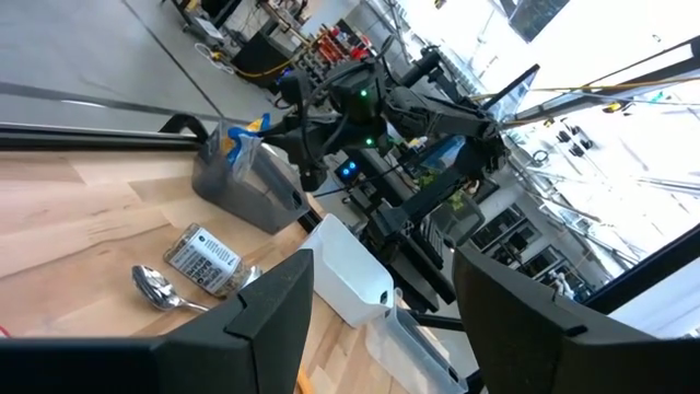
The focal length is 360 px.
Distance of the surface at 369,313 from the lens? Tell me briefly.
Close to 624 millimetres.
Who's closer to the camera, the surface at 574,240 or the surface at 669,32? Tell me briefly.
Looks like the surface at 669,32.
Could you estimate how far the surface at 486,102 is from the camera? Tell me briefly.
I'd say 1019 millimetres.
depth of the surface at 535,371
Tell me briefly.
66 millimetres from the camera.
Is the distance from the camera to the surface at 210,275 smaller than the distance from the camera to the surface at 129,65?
Yes.
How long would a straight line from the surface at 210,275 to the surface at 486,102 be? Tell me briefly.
It comes to 896 millimetres.
